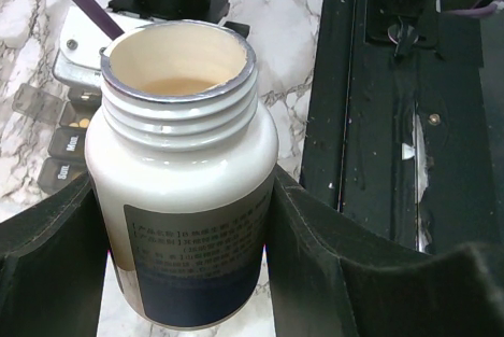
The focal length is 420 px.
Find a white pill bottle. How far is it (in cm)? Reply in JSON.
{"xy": [181, 145], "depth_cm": 8.8}
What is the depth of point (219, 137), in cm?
9.0
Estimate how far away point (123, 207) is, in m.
0.10
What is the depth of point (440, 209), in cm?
34.0
